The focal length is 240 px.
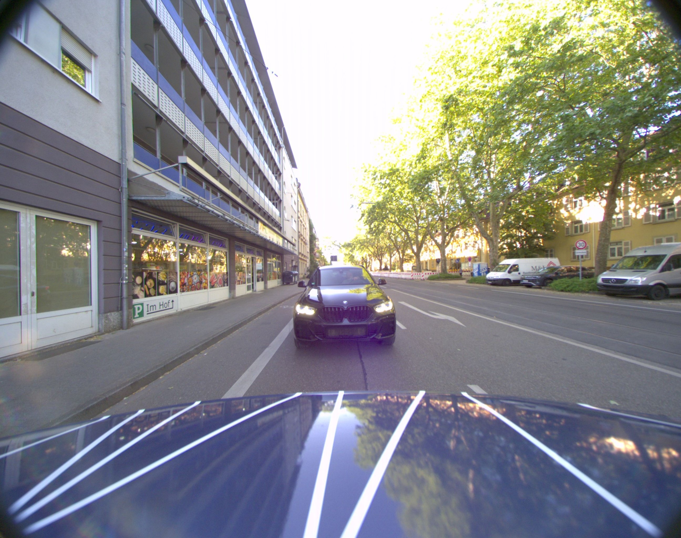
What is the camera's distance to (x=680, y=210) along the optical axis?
19097 mm

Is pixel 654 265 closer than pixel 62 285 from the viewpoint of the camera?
No

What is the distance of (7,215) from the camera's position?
3.76 m

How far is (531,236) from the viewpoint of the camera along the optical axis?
98.3 ft

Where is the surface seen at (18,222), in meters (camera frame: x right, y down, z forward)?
(-5.26, -0.80, 3.89)

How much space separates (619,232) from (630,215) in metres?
1.69

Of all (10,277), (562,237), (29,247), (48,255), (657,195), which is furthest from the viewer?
(562,237)

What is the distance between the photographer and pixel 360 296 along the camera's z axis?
16.1ft

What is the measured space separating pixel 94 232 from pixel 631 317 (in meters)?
14.7

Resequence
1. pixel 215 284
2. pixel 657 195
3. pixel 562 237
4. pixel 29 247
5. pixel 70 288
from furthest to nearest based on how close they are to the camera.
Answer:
pixel 562 237, pixel 657 195, pixel 215 284, pixel 70 288, pixel 29 247

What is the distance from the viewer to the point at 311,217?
57.6 metres

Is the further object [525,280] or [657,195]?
[657,195]

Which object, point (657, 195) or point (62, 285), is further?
point (657, 195)

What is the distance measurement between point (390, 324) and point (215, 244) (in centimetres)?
1095

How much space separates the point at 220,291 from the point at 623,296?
20739mm

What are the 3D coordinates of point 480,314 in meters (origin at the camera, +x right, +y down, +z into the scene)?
(4.81, 1.48, 8.32)

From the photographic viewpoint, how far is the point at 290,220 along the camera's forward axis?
2945 centimetres

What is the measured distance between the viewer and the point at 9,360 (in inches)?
148

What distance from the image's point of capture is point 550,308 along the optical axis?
31.0 ft

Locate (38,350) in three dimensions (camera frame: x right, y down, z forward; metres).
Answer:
(-5.27, 1.36, 4.15)

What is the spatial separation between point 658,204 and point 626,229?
282 centimetres

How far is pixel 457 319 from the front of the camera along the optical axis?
7.62 meters

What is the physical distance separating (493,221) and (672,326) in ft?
66.0
